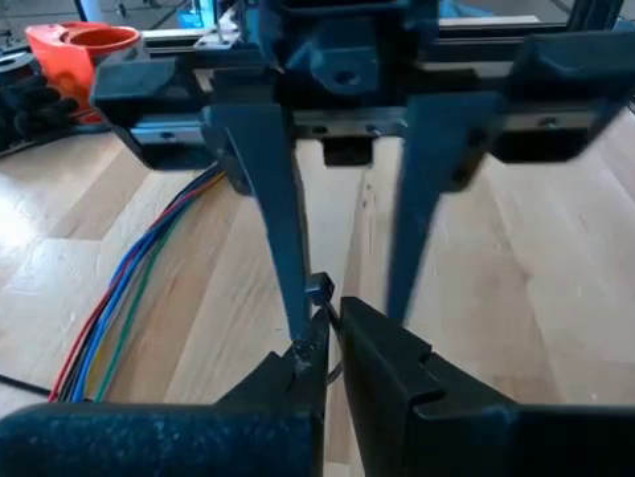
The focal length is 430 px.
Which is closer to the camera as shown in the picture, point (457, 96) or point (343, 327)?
point (343, 327)

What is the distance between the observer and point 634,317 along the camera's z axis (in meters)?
0.223

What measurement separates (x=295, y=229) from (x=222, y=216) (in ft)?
0.570

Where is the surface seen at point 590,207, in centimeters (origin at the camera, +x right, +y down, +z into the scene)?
(18.1, -2.1, 29.3)

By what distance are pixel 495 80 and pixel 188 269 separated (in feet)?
0.641

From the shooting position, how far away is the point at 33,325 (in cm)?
23.1

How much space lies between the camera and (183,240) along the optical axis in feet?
0.928

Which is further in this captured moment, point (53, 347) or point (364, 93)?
point (53, 347)

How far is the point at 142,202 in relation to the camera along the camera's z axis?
319mm

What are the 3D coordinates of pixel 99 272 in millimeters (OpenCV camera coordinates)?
(-137, 21, 262)

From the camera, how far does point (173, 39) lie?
569mm

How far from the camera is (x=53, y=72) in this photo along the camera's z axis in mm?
470

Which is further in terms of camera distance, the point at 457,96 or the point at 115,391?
the point at 115,391

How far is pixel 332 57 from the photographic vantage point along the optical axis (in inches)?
5.43

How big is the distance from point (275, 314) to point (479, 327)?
0.106 meters

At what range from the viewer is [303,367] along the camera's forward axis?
6.7 centimetres

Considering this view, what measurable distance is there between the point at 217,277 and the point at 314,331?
0.183m

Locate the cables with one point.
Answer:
(139,285)
